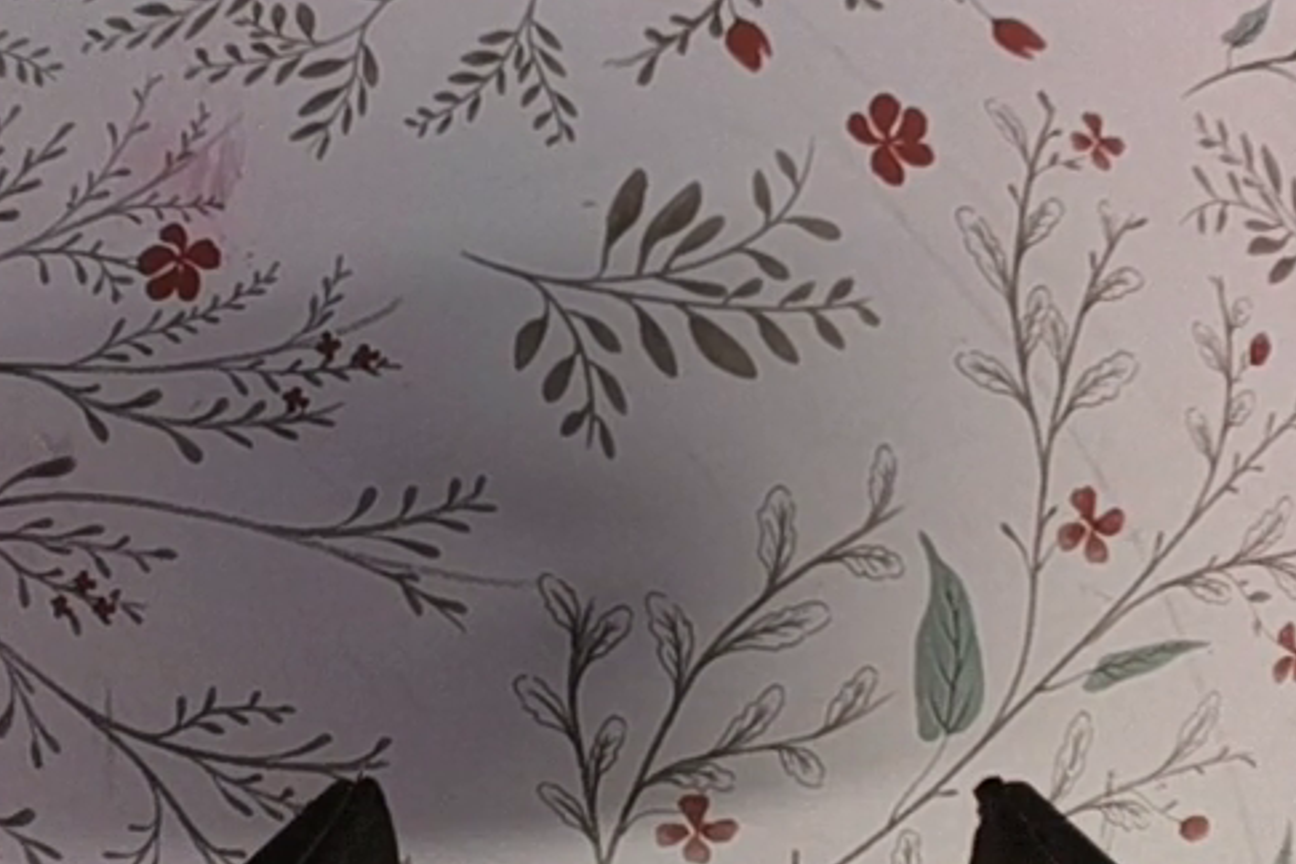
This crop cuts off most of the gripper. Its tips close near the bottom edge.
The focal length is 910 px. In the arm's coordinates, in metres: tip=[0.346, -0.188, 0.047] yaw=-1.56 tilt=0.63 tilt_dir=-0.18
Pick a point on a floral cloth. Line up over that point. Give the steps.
Floral cloth: pixel (686, 281)
Where the gripper would land: (641, 747)
Error right in the picture ≈ 0.007 m
Error up in the picture ≈ 0.075 m
Picture right, in the arm's axes = (cos(yaw), sin(yaw)) = (cos(-1.56), sin(-1.56)) = (0.011, -1.000)
Picture up, in the arm's axes = (-sin(yaw), cos(yaw)) = (1.000, 0.011)
Move = error right × picture right + error up × picture up = 0.007 × (0.011, -1.000) + 0.075 × (1.000, 0.011) = (0.075, -0.006) m
New position = tip + move = (0.346, -0.188) + (0.075, -0.006) = (0.421, -0.194) m
Length of the move = √(0.075² + (-0.006)²) = 0.075 m
Lined up already (within 0.02 m)? 0.075 ≥ 0.02, so no
